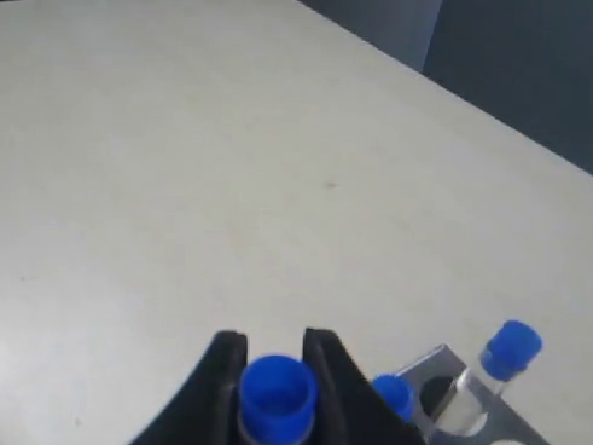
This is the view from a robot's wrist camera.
Estimate the distance from the camera to the surface at <318, 52>.
Roughly 0.606 m.
Estimate the distance from the camera to the surface at <313, 221>.
Roughly 0.396 m.
Estimate the distance from the camera to the blue-capped tube at <278, 400>.
Roughly 0.096 m.
Estimate the distance from the camera to the surface at <7, 35>.
Roughly 0.553 m.
Estimate the distance from the camera to the surface at <57, 240>.
Roughly 0.355 m.
Estimate the distance from the camera to the surface at <161, 102>.
Roughly 0.493 m.
If you measured straight from the surface at <7, 35> to the blue-capped tube at <278, 400> with a ruler, what would you get?
The distance is about 0.568 m.
What's the distance to the surface at <423, 201> from the camera position?
That's 0.428 m.
